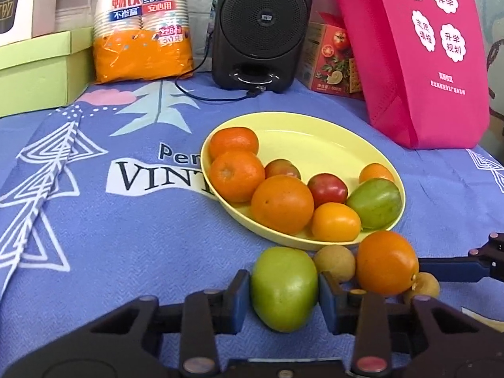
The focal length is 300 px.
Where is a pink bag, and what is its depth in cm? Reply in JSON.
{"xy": [419, 41], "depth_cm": 35.0}
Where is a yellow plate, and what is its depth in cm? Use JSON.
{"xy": [324, 140], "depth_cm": 31.9}
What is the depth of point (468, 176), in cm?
36.6
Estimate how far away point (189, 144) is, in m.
0.254
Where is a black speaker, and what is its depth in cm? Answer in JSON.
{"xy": [263, 15], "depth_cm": 32.2}
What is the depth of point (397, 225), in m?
0.242
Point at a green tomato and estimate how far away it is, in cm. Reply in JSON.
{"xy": [284, 288], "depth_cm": 13.2}
